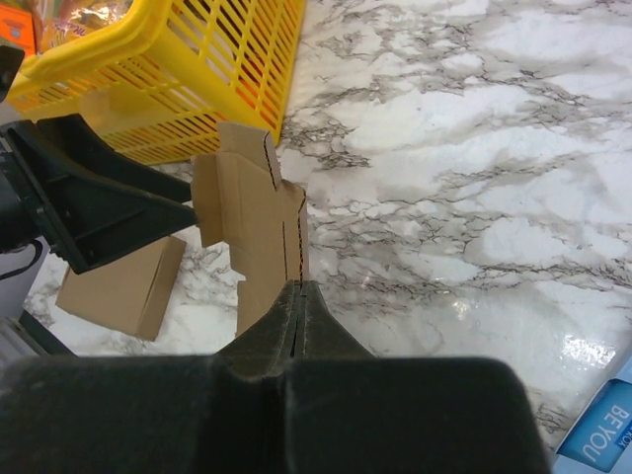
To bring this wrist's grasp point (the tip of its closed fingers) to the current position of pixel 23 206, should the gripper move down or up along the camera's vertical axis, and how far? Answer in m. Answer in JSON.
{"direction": "up", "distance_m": 0.041}

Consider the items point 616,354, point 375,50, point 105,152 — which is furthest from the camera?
point 375,50

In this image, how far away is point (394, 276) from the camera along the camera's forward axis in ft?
1.256

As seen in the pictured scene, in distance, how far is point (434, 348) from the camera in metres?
0.346

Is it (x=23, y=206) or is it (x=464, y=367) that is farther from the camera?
(x=23, y=206)

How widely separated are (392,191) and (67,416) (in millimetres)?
398

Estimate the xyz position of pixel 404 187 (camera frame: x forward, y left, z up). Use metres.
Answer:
(0.406, -0.090, 0.054)

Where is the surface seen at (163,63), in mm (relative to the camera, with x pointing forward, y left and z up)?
(326, 132, 149)

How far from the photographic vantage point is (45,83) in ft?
1.175

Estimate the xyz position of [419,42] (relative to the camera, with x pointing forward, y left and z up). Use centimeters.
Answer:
(45.2, -11.8, 23.0)

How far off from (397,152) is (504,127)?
0.351ft

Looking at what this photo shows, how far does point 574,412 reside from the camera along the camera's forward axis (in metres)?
0.288

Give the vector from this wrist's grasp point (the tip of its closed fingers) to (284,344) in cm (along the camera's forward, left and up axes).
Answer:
(-6.3, 0.1, -0.4)

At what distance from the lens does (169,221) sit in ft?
0.910

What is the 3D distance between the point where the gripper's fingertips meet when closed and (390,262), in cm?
25.2

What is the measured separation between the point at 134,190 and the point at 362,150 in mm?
260

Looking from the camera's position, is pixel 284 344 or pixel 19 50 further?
pixel 19 50

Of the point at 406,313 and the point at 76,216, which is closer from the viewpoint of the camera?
the point at 76,216

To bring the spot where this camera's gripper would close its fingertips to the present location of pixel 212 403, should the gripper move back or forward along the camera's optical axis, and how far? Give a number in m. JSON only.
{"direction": "back", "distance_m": 0.110}

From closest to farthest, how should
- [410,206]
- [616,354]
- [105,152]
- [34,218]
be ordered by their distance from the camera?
[34,218] < [616,354] < [105,152] < [410,206]

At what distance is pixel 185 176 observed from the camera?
573 mm

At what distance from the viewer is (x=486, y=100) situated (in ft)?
1.290

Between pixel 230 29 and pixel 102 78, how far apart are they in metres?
0.133

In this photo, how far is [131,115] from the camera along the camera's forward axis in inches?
17.14

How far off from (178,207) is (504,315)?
27.8 cm

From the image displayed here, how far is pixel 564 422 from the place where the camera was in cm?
28.8

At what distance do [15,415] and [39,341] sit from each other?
74.9cm
